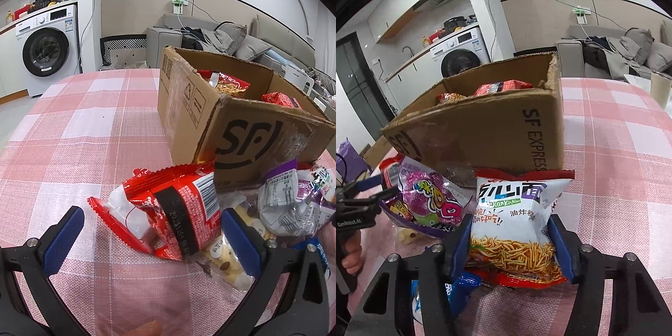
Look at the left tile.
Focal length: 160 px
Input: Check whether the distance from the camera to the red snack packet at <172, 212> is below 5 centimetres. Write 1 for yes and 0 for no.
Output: 0
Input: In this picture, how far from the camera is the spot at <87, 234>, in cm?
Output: 14.4 centimetres
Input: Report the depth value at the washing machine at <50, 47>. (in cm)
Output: 112.3 centimetres
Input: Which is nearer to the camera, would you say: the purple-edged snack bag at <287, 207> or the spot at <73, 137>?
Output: the purple-edged snack bag at <287, 207>
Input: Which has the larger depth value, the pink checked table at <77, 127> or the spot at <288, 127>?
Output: the pink checked table at <77, 127>
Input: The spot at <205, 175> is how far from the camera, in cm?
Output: 12.8 centimetres
